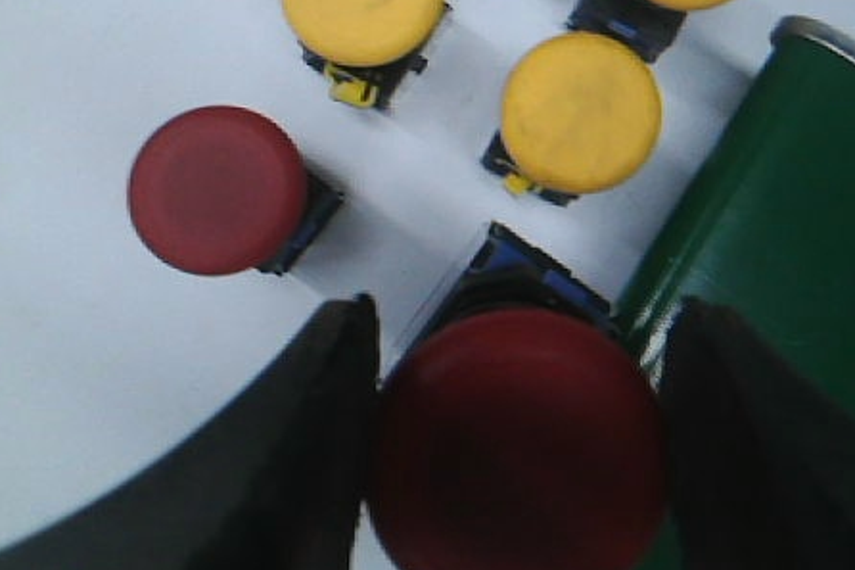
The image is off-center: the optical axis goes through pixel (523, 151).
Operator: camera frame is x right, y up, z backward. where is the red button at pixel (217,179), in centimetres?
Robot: (-6.8, -0.6, -20.9)
